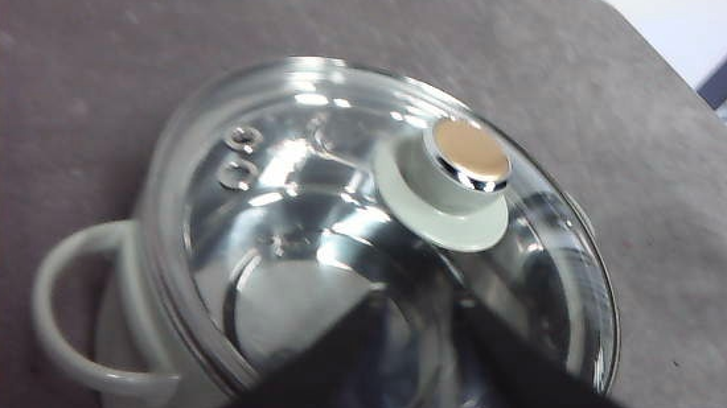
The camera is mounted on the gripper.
### Scanning the image like a line of Arabic text, which would you come to first, the lid @ <315, 182> or the handle @ <103, 238>?
The lid

### In 'from the camera, the handle @ <103, 238> is on the ___ of the lid @ <315, 182>', which option is correct, right or left?
Left

